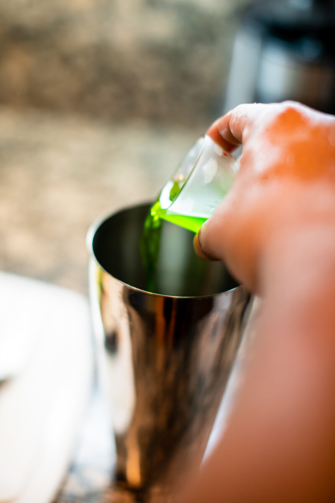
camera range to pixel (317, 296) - 194 mm.
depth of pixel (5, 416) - 345 mm.
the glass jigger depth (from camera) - 301 mm.
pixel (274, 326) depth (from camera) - 195 mm.
